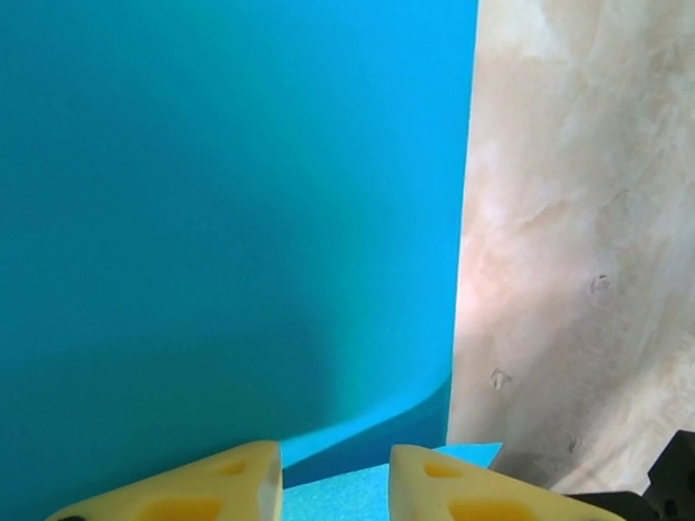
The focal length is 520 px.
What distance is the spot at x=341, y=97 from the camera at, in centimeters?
Approx. 8.1 cm.
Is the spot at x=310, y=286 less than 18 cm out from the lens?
Yes.
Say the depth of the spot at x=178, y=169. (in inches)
Approx. 2.6 in.
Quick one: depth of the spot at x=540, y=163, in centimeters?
Approx. 12.8 cm.
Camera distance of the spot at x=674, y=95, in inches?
Approx. 6.6 in.
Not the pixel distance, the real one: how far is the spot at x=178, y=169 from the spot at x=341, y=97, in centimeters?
Approx. 2.9 cm.
